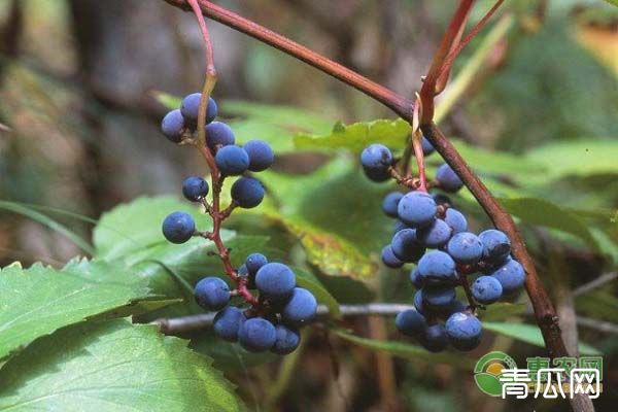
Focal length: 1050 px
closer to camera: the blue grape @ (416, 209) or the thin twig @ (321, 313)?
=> the blue grape
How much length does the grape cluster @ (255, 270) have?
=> 0.057 m
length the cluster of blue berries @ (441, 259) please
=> 0.045 m
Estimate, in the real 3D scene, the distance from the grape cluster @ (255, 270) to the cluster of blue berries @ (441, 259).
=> 0.040 m
